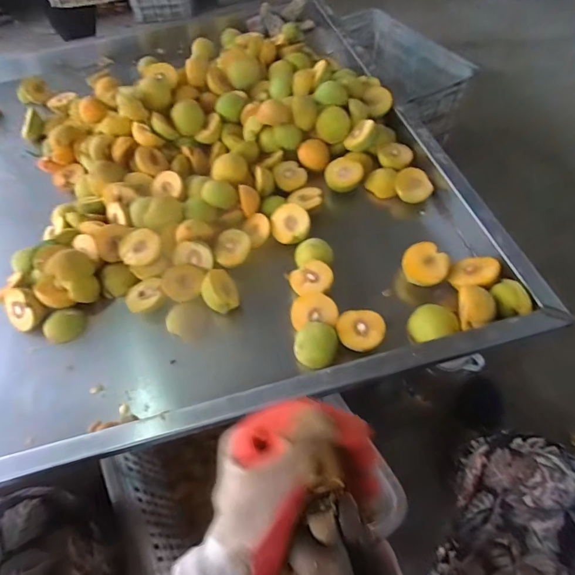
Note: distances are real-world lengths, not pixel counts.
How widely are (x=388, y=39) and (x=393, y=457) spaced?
1423 millimetres

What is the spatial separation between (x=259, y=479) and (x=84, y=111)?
825 mm

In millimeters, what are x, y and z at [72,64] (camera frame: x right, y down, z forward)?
(-589, -611, 1055)

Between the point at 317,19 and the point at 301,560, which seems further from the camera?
the point at 317,19

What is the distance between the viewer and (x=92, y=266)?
0.575 m

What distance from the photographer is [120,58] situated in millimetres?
1066

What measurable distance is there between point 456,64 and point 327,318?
1071 millimetres

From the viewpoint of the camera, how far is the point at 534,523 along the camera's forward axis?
33.3cm

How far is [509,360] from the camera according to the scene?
884 mm

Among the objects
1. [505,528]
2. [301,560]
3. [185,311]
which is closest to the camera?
[301,560]

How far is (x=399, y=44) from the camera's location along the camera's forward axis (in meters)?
1.407

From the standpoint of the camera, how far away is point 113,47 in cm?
105.3

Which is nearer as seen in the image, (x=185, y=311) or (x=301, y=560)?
(x=301, y=560)

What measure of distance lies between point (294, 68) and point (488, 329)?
63.8 cm

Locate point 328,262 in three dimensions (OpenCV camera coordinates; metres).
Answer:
(0.061, -0.037, 0.565)

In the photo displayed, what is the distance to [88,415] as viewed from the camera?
48.7 cm

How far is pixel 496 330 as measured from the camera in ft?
1.505

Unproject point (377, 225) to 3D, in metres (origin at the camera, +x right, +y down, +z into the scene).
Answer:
(0.161, -0.112, 0.689)

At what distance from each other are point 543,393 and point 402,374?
1.104 ft

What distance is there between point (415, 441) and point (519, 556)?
48.1 centimetres

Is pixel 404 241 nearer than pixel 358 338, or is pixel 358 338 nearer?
pixel 358 338

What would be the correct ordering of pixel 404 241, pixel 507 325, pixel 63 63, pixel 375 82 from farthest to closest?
pixel 63 63, pixel 375 82, pixel 404 241, pixel 507 325

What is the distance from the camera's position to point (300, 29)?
3.439 feet
